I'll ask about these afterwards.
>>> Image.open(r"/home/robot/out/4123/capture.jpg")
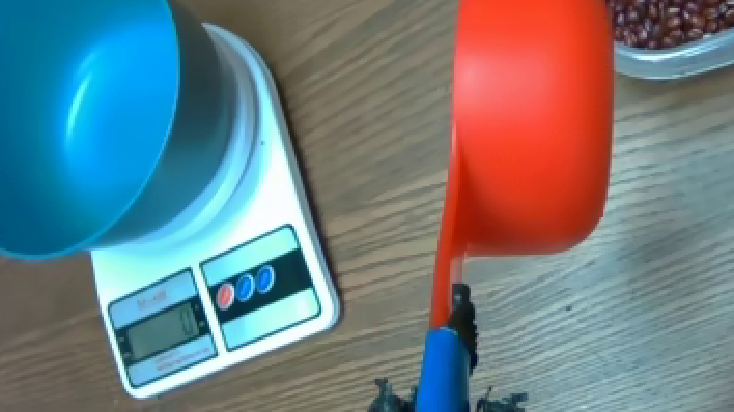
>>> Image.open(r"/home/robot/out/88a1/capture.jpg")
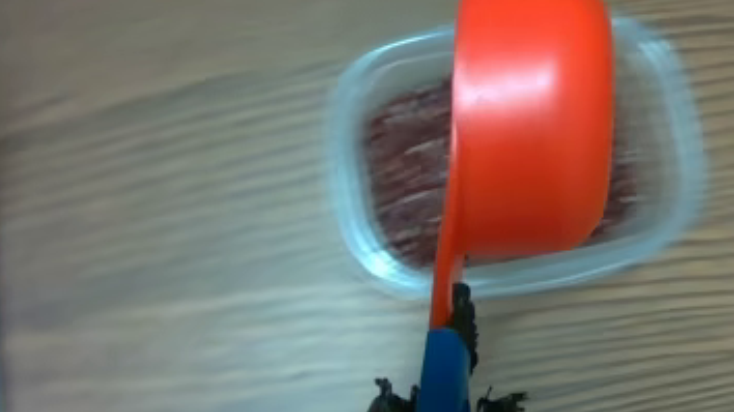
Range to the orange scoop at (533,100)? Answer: About 11.0 cm
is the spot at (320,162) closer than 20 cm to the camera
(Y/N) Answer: N
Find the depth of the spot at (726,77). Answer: About 35.8 cm
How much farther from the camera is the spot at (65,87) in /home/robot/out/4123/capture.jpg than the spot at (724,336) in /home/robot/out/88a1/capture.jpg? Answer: 11.1 cm
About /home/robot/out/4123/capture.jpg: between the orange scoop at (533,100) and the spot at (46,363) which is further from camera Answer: The spot at (46,363)
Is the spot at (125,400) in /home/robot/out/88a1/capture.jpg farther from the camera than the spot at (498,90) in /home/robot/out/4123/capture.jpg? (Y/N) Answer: Y
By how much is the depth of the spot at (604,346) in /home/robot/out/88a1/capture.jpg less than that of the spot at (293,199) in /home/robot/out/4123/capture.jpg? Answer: 5.7 cm
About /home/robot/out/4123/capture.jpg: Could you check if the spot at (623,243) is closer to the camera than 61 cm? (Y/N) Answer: Y
